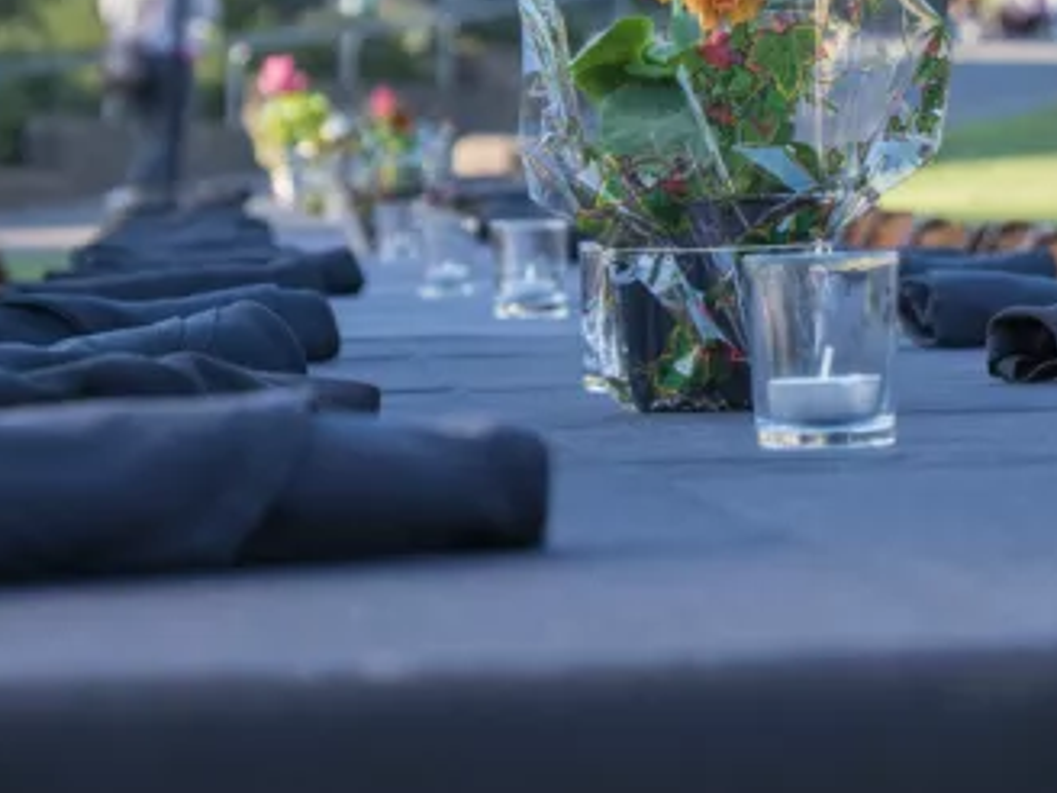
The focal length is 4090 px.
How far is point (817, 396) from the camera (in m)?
3.773
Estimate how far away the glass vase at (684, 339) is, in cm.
437.5
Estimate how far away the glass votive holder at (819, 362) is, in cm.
379.5
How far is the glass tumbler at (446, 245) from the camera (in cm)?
853.9
